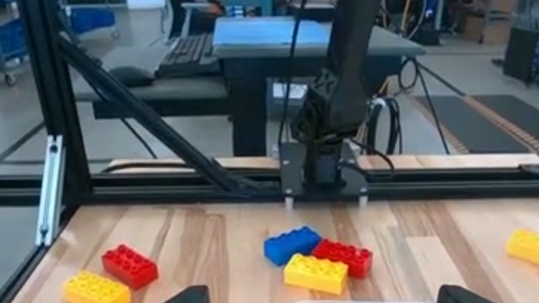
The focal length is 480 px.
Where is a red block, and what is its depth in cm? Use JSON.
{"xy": [126, 265], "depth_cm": 54.0}
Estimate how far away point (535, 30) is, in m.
4.898
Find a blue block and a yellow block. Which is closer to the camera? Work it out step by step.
Blue block: at (294, 242), depth ≈ 58.0 cm
Yellow block: at (314, 274), depth ≈ 52.2 cm
Depths: 52.2 < 58.0
Closer: yellow block
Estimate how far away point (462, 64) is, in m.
5.695
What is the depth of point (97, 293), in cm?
49.3
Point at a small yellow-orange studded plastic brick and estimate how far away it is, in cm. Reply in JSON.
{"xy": [97, 294], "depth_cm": 49.2}
